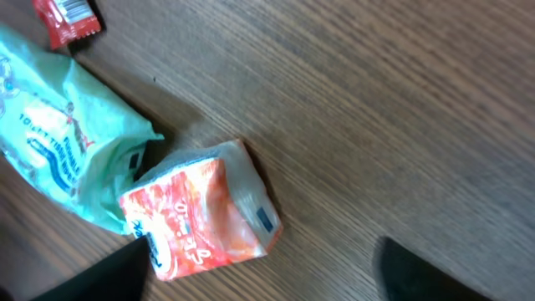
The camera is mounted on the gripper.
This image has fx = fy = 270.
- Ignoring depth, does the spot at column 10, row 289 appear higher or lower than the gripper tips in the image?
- lower
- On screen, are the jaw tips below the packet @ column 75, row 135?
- yes
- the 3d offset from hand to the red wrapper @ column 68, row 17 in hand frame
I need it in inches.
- 4.1in left, 3.0in up and 3.3in forward
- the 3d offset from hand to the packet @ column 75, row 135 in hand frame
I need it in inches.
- 3.6in left, 0.9in up and 2.0in forward
